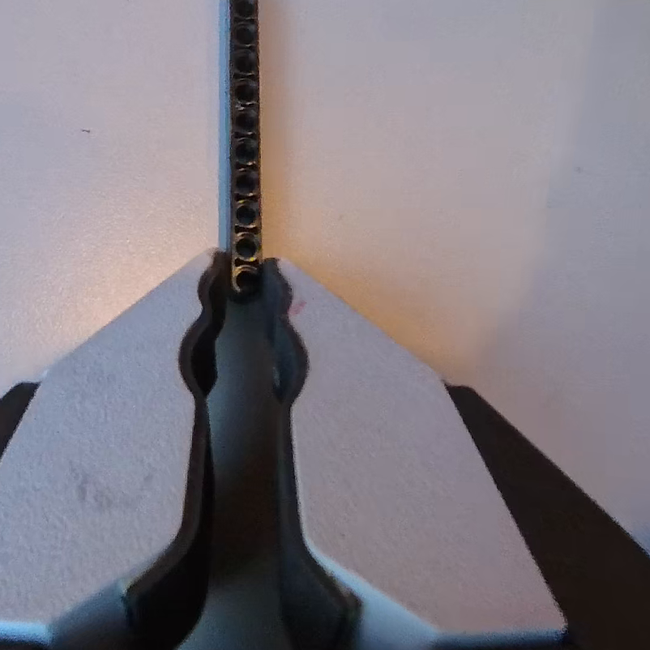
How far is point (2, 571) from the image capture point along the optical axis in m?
0.065

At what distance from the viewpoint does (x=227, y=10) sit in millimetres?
171

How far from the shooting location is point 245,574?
13.8 centimetres

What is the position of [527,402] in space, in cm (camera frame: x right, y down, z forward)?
(5.1, 2.0, 17.8)

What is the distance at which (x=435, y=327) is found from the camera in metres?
0.173

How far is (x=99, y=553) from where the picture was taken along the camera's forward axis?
2.70 inches

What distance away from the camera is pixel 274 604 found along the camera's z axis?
139 millimetres

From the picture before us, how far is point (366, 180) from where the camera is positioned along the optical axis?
0.175 meters

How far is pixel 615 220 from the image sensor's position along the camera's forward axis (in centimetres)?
20.7

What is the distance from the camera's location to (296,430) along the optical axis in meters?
0.088
